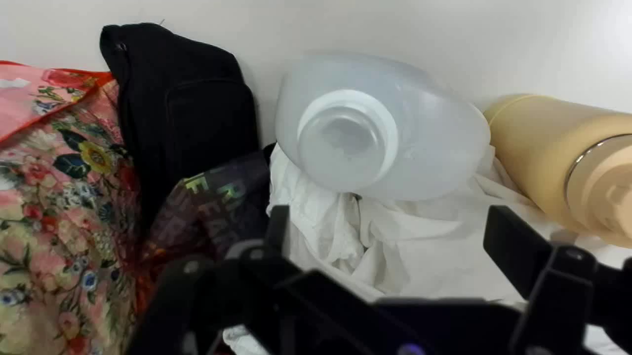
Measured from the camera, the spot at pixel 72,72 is 50.9 centimetres away.
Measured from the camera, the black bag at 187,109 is 43.2 centimetres away.
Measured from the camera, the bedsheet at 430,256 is 29.2 centimetres away.
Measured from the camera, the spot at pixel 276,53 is 45.9 centimetres away.
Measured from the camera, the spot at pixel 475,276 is 29.0 centimetres away.
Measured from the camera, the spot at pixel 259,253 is 11.5 centimetres away.
